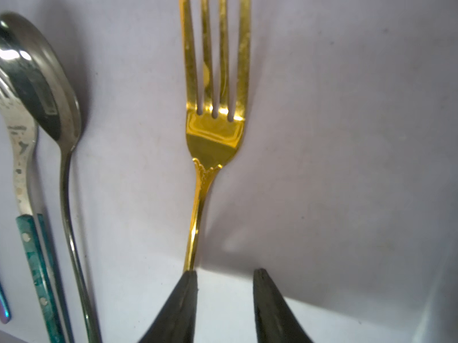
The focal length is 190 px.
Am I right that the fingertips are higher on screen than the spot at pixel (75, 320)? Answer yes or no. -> yes
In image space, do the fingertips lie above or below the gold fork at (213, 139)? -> below
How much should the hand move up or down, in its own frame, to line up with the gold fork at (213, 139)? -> up by 6.2 cm
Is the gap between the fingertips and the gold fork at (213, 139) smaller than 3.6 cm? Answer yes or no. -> no
